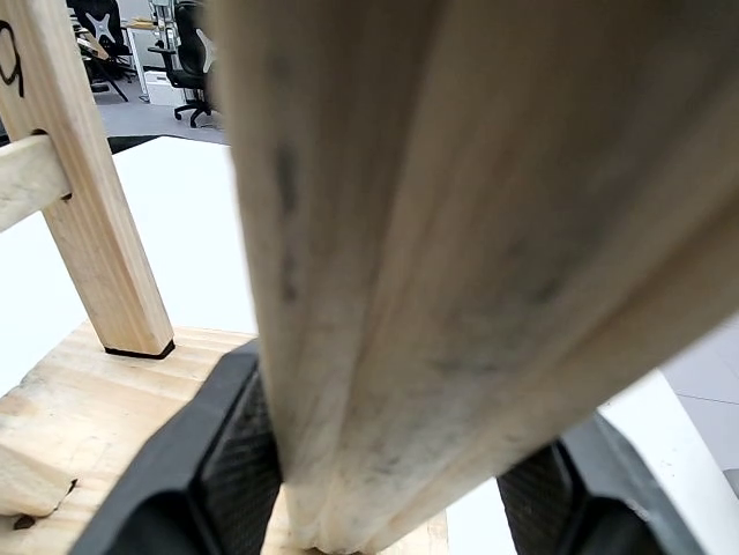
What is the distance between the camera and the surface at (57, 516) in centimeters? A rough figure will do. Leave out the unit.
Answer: 15
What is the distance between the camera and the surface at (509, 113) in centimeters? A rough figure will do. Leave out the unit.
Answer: 3
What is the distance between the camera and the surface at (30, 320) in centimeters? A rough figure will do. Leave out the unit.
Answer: 25
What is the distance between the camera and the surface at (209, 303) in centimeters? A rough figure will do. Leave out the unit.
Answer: 29
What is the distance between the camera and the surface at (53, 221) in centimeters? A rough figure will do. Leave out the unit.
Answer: 18
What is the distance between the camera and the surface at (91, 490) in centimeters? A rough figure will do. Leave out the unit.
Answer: 16
